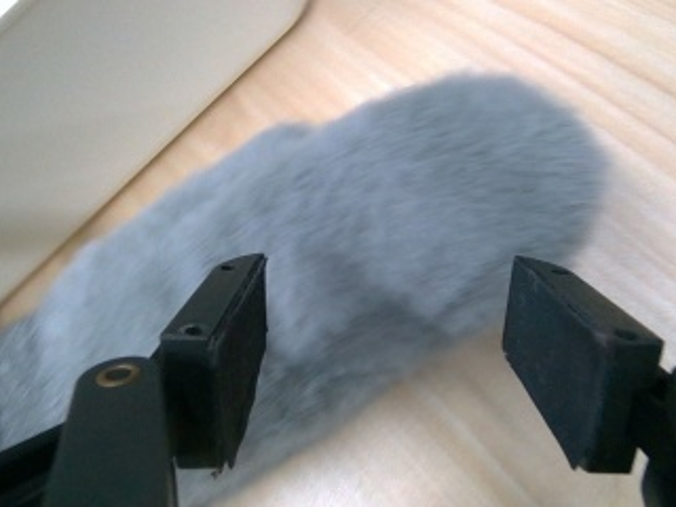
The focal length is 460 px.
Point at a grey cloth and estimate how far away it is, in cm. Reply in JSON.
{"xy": [389, 203], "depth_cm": 14.0}
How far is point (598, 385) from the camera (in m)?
0.070
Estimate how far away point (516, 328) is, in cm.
9.8
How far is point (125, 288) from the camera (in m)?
0.141
